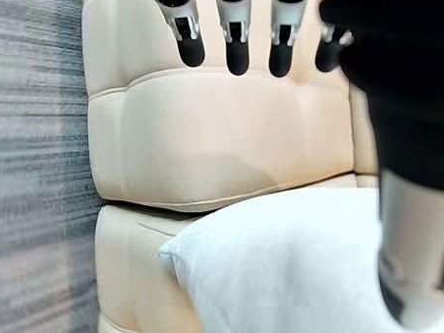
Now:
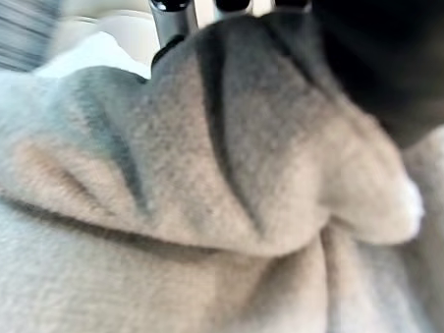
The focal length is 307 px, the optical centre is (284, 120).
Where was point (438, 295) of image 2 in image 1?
out of view
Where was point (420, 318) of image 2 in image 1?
out of view
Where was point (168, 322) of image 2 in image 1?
out of view
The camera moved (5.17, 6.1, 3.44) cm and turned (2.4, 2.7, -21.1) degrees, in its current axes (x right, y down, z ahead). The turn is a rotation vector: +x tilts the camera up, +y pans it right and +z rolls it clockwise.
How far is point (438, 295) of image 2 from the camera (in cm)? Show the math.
Match in image 1: out of view, so can't triangulate
Depth ≈ 7.5 cm
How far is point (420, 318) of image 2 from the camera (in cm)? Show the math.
Match in image 1: out of view, so can't triangulate
Depth ≈ 7.9 cm
